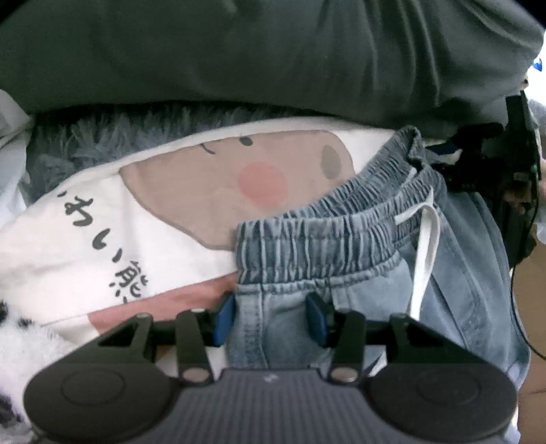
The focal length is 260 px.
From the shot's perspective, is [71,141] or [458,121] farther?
[458,121]

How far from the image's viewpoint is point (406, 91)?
0.683 ft

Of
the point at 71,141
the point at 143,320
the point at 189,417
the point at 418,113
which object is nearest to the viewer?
the point at 189,417

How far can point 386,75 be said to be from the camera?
18.4 centimetres

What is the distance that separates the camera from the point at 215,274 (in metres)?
0.145

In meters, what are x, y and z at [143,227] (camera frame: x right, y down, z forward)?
(-0.077, -0.006, 0.134)

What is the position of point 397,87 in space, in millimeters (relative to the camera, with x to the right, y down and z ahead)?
(129, -156, 201)

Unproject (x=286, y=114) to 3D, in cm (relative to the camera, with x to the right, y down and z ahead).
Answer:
(1.2, -11.9, 22.0)

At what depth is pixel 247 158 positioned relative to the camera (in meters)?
0.182

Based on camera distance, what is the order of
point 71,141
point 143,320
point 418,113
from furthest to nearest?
point 418,113 > point 71,141 > point 143,320

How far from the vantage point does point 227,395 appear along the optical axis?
0.168ft

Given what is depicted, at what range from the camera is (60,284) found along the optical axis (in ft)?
0.296

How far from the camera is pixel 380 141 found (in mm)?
265

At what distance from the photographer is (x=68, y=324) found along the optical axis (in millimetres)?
86

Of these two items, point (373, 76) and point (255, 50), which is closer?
point (255, 50)

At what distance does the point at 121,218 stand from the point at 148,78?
0.304 feet

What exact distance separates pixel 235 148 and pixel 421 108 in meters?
0.239

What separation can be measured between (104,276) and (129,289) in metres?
0.016

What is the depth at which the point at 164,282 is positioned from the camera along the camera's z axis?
0.131m

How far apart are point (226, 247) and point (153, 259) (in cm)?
4.6

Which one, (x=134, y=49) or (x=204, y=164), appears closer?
(x=134, y=49)

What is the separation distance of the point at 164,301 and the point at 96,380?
8.1 centimetres

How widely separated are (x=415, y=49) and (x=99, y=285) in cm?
30.3
